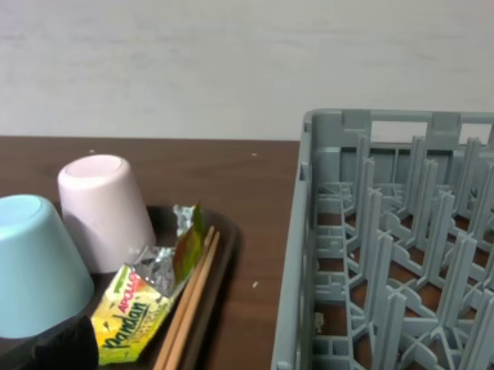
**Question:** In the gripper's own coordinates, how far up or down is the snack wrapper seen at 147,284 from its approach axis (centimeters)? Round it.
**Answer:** 12 cm down

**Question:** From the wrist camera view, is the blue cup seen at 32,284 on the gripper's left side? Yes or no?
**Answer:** yes

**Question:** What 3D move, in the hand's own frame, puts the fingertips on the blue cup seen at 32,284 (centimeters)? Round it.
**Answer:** 19 cm left; 10 cm down; 16 cm forward

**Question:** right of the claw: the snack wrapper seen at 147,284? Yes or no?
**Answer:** no

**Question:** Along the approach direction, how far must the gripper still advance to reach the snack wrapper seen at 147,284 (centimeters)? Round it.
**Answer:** 19 cm

